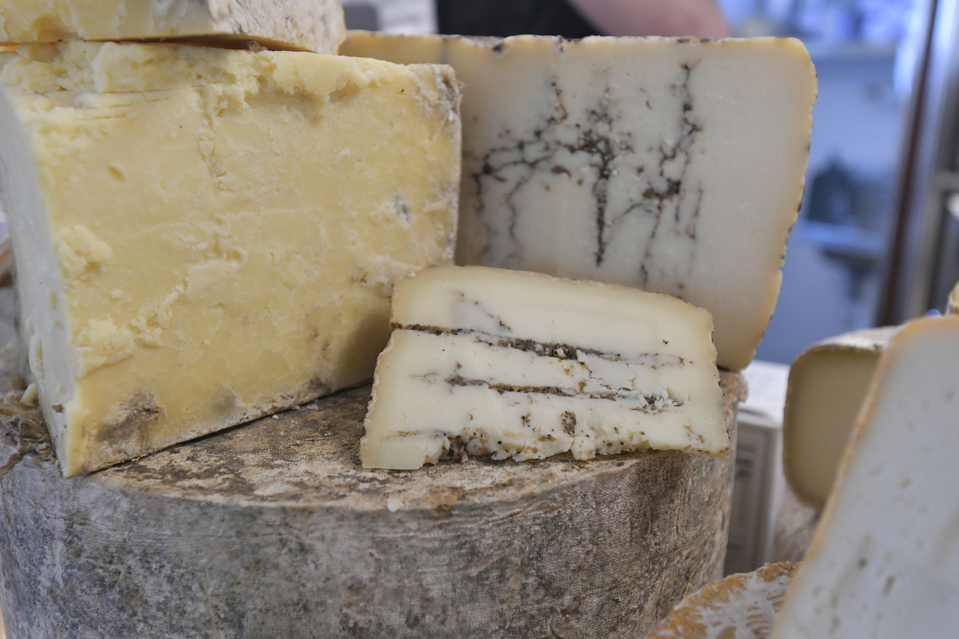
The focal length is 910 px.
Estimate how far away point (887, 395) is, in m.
0.236
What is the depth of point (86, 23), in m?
0.279
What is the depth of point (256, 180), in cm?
30.9
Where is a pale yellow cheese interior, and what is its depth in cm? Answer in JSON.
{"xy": [538, 372], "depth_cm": 31.2}
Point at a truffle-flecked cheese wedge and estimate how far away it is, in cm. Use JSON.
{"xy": [632, 162], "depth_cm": 35.8}
